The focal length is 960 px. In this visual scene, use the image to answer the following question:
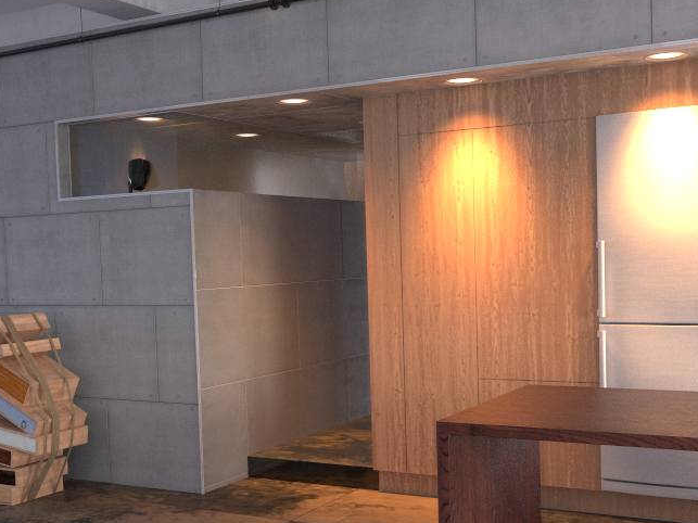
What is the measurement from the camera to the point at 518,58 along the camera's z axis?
18.1 feet

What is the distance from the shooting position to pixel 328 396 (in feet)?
27.0

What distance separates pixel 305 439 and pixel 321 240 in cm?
170

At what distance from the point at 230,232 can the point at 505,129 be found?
86.6 inches

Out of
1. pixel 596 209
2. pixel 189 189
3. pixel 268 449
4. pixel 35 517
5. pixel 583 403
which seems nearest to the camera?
pixel 583 403

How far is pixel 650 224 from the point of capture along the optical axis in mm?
5581

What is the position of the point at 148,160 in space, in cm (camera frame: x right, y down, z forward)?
(-145, -73, 704)

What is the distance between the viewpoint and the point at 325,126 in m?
7.97

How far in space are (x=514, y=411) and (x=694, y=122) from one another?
7.69ft

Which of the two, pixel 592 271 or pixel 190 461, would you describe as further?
pixel 190 461

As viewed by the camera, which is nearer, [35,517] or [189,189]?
[35,517]

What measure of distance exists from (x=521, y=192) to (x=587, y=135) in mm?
533

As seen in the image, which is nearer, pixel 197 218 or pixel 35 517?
pixel 35 517

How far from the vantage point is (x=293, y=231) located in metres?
7.84

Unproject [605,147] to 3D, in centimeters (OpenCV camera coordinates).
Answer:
(152, -68, 573)

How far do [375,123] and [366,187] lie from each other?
1.42 feet

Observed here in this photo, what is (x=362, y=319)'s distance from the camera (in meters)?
8.80

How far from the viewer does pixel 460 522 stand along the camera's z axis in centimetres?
397

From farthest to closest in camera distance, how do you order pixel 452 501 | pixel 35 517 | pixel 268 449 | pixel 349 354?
pixel 349 354, pixel 268 449, pixel 35 517, pixel 452 501

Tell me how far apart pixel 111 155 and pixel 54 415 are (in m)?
1.95

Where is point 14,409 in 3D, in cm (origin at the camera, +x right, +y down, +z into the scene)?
(-229, 102, 659)

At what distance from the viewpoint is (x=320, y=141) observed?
28.3 ft

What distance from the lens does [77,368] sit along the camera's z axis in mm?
7293
